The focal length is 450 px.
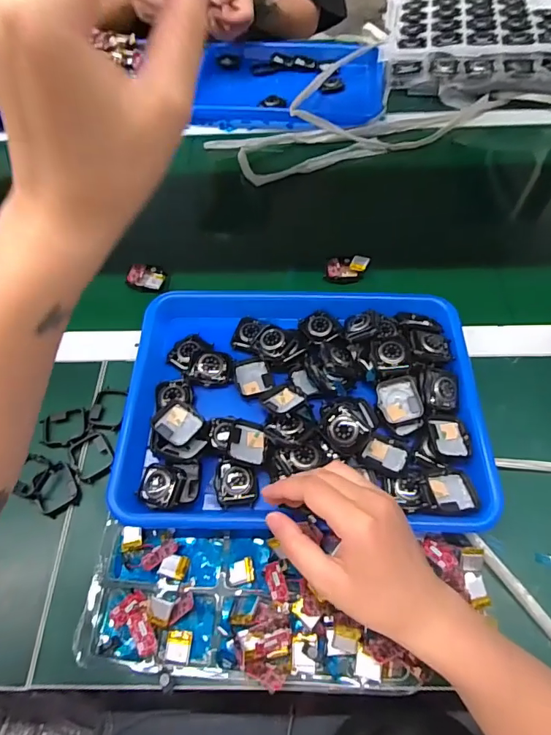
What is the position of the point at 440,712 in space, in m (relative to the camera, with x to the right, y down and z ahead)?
(0.148, 0.310, 0.406)

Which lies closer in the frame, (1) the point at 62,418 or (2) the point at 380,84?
(1) the point at 62,418

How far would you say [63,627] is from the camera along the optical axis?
38.8 cm

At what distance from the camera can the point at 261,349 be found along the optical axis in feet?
1.487

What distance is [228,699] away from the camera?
58.1cm

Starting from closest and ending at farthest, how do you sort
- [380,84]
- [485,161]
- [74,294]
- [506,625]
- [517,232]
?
1. [74,294]
2. [506,625]
3. [380,84]
4. [517,232]
5. [485,161]

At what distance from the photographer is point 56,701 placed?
77.5 cm

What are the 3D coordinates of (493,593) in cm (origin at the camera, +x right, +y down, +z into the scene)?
(17.9, 18.5, 37.1)

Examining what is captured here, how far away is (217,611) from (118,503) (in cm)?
12.0

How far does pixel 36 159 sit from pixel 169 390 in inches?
11.65

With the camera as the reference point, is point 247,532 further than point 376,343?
No

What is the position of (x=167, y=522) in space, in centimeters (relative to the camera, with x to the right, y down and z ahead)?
(-9.3, 13.4, 38.9)

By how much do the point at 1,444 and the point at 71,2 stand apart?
193 mm

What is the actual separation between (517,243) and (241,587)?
1.711 m

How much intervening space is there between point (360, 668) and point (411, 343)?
27.7 centimetres

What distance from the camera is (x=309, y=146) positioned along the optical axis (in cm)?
70.5

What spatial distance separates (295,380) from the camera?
1.473 feet

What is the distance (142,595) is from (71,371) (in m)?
0.295

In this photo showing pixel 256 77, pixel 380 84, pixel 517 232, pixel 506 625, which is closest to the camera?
pixel 506 625

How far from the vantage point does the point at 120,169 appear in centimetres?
17.2

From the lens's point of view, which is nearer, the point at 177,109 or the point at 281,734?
the point at 177,109

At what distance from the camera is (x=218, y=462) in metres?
0.417

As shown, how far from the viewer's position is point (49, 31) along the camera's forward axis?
0.458 ft
